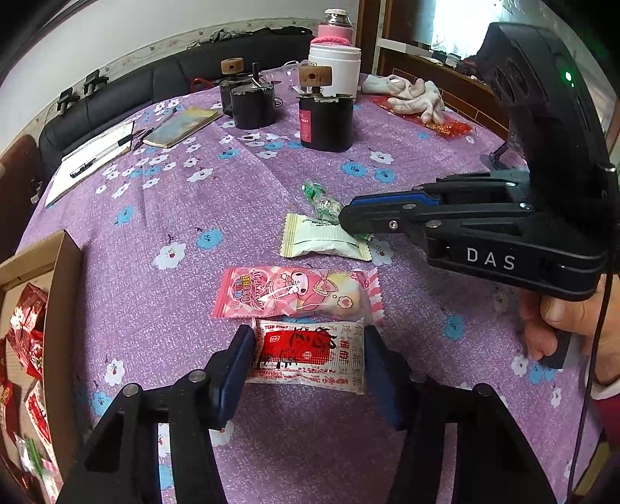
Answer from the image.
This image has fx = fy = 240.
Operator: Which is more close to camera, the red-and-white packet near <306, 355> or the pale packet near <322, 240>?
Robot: red-and-white packet
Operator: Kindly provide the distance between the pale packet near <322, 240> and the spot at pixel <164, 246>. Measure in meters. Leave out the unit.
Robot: 0.118
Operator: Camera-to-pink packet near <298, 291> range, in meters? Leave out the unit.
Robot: 0.128
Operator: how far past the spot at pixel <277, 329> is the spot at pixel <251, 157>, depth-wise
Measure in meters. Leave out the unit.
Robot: 0.100
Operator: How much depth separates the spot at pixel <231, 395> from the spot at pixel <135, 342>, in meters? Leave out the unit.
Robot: 0.046
